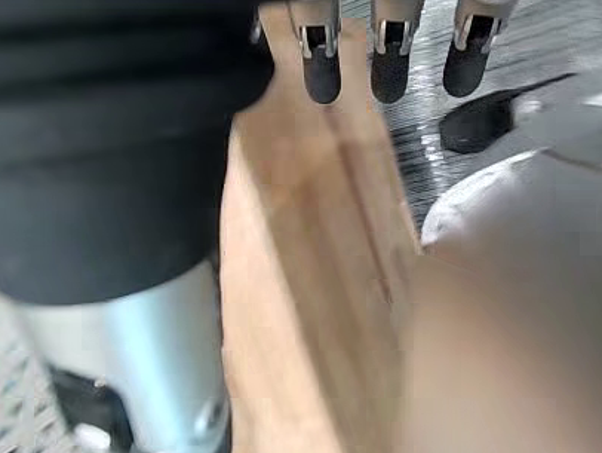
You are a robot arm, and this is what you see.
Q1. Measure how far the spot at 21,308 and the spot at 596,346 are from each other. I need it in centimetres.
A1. 11.1 centimetres.

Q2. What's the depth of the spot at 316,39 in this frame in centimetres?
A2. 14.9 centimetres.

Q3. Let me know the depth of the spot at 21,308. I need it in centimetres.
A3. 7.6 centimetres.

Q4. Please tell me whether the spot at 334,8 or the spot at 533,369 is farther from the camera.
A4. The spot at 334,8.

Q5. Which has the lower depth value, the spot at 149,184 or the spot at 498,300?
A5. The spot at 149,184.

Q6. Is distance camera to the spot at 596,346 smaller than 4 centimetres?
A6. No.

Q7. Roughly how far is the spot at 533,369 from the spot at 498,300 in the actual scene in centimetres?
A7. 2.0 centimetres.

